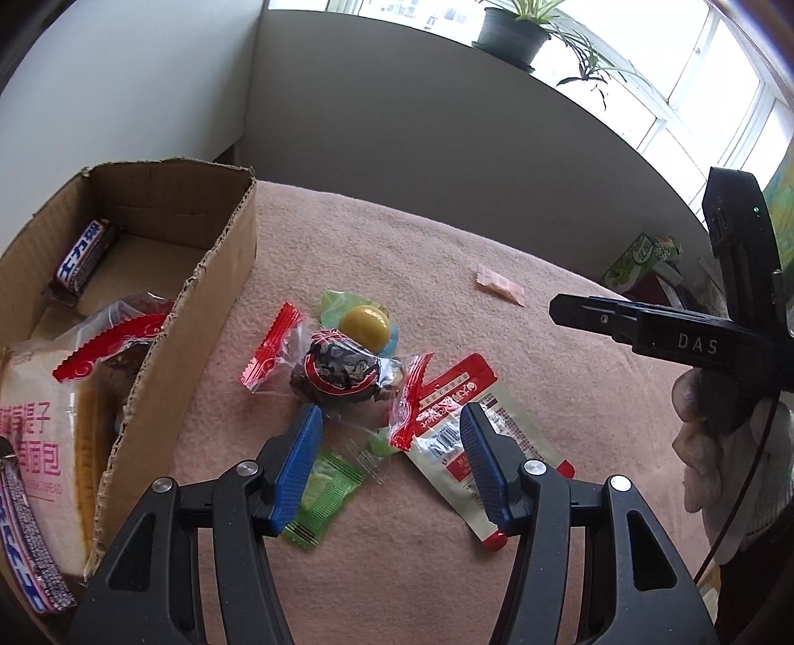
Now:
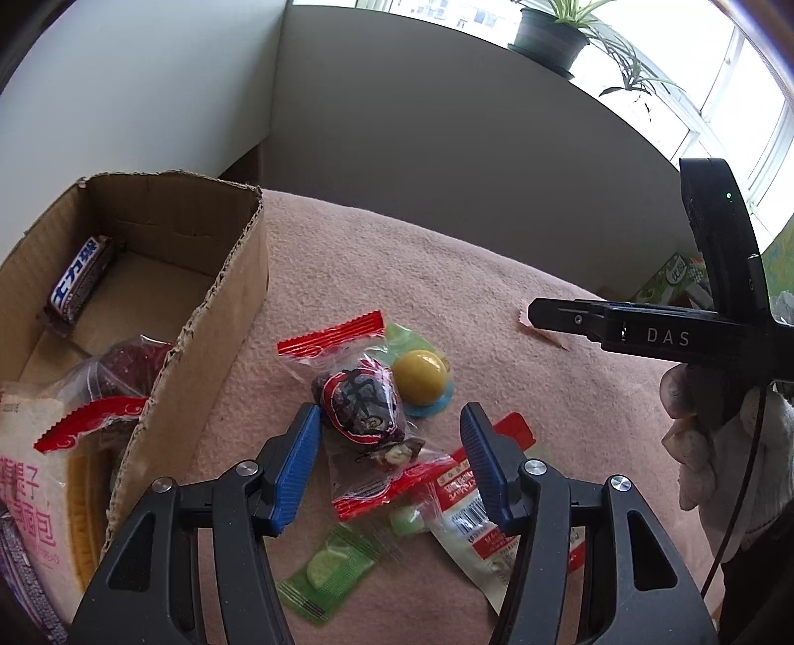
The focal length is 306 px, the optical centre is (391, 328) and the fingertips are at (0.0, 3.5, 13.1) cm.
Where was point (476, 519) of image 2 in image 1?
[448, 444]
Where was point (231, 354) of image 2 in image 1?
[228, 307]
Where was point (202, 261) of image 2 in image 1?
[197, 237]
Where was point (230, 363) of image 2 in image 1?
[225, 315]
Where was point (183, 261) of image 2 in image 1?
[179, 238]
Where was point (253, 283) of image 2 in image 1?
[246, 248]
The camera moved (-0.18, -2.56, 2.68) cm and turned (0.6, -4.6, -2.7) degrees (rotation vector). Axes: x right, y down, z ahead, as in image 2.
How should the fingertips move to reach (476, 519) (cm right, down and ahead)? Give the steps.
Match in image 1: (448, 444)
Lens distortion: too large to triangulate
Depth by eye ≈ 11.6 cm
Right of the camera ≈ 3.9 cm
Down from the camera ≈ 8.7 cm
Offset = (right, down, depth) - fingertips = (3.9, 8.7, 11.6) - (0.0, 3.5, 13.1) = (3.9, 5.2, -1.5) cm
Between the fingers? no
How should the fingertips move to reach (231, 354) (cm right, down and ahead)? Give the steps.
Match in image 1: (228, 307)
Lens distortion: too large to triangulate
Depth by eye ≈ 12.7 cm
Right of the camera ≈ -7.3 cm
Down from the camera ≈ 1.2 cm
Offset = (right, down, depth) - fingertips = (-7.3, 1.2, 12.7) - (0.0, 3.5, 13.1) = (-7.3, -2.3, -0.4) cm
Between the fingers? no
